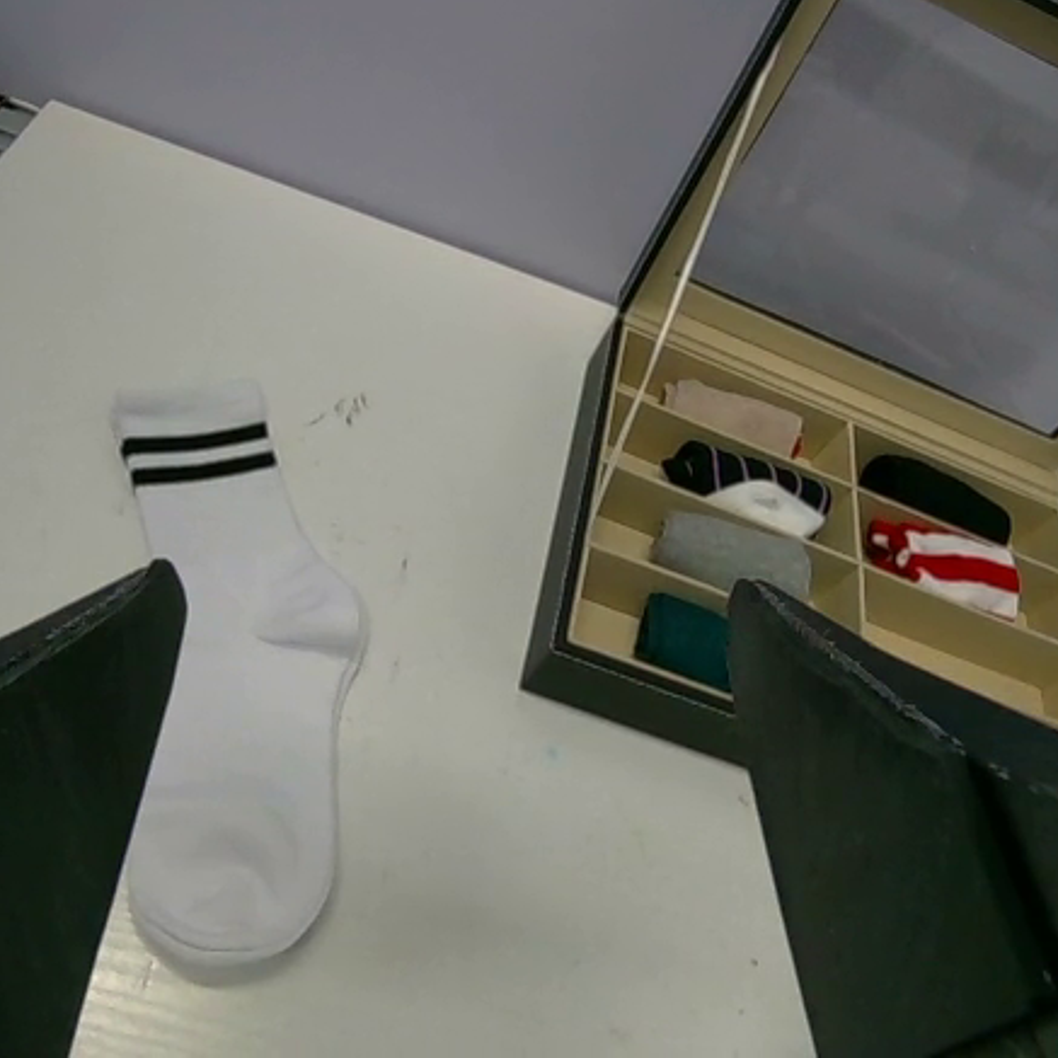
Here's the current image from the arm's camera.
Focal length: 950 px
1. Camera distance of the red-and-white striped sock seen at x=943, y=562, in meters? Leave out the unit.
0.553
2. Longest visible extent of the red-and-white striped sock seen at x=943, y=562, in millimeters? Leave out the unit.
98
